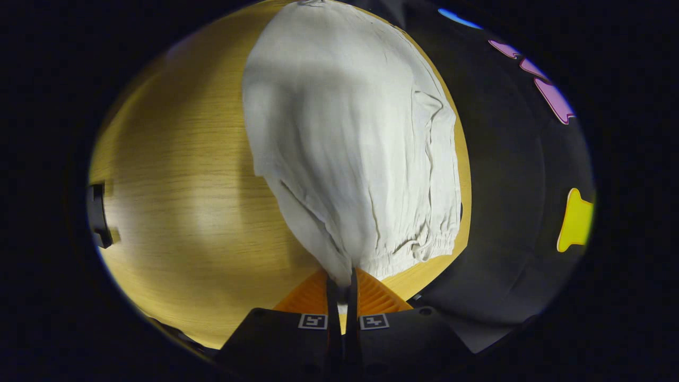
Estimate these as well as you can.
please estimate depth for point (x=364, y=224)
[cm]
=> 14.4 centimeters
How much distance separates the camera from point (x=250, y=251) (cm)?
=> 10.5 centimeters
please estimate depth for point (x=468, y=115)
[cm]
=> 32.4 centimeters
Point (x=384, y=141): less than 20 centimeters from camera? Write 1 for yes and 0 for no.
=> 1
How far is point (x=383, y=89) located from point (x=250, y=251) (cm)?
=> 22.6 centimeters
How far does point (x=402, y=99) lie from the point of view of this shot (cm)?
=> 17.4 centimeters
